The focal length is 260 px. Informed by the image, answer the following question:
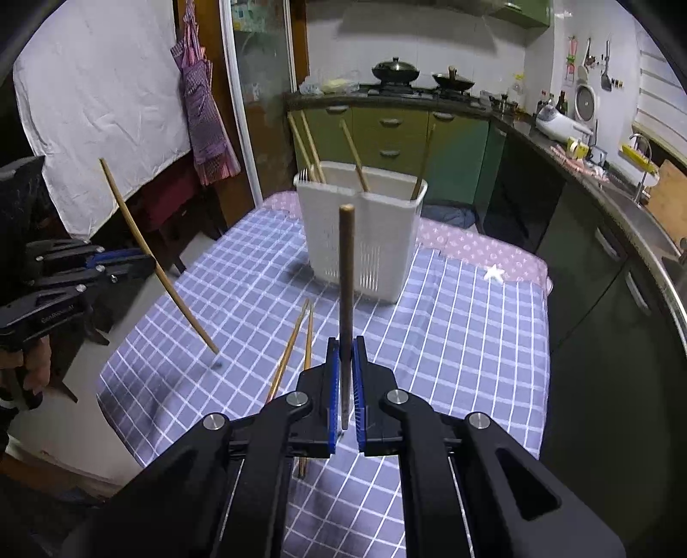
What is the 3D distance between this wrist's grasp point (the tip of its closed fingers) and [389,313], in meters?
0.23

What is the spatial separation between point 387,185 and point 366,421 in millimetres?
274

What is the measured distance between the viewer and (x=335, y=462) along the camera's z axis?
0.22m

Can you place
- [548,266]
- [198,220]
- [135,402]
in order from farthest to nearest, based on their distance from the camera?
[198,220] → [548,266] → [135,402]

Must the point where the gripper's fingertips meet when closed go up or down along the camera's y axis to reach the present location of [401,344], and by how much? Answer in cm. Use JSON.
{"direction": "down", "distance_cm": 3.8}

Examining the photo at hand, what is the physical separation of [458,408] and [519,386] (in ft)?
0.30

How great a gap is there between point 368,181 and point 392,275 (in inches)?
4.60

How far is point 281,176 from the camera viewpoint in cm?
156.7

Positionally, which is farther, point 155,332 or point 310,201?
point 155,332

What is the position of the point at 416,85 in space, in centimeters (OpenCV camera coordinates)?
(57.3, -150.4, 153.2)

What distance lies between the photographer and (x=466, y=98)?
1.31 meters

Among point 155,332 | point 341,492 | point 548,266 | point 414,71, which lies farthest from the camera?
point 414,71

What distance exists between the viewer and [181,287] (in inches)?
15.66

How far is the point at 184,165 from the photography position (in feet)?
3.79

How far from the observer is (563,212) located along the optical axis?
25.70 inches

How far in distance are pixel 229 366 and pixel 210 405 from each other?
0.187ft

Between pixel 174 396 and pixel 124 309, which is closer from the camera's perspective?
pixel 174 396

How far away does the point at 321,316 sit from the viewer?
347 mm

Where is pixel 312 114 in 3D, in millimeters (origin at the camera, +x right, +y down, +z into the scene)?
(-181, -1063, 1418)

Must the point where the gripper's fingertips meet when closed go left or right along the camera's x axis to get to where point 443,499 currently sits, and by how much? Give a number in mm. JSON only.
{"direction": "right", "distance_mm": 22}

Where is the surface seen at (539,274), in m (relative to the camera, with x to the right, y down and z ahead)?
(0.358, -0.017, 0.380)

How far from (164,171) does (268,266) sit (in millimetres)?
1126

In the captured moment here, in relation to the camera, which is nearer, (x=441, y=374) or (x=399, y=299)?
(x=441, y=374)

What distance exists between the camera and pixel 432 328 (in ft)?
1.07

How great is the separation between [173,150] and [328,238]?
1155 mm

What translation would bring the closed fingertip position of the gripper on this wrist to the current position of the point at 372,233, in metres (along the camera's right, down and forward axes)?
(0.033, -0.091, 0.153)

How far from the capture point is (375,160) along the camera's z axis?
63.41 inches
